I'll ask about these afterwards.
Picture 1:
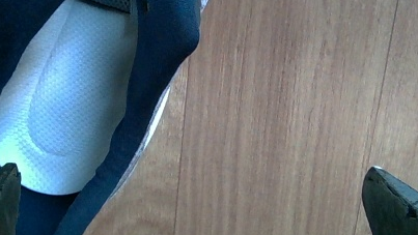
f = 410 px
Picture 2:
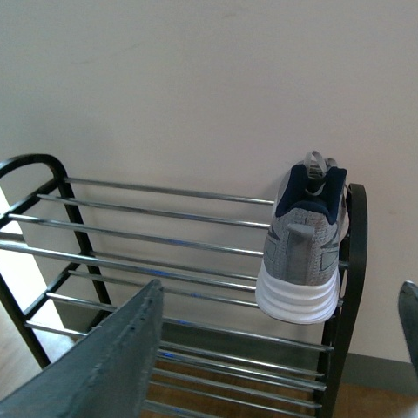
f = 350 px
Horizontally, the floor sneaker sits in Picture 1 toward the left.
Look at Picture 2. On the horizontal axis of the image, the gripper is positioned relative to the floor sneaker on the left.
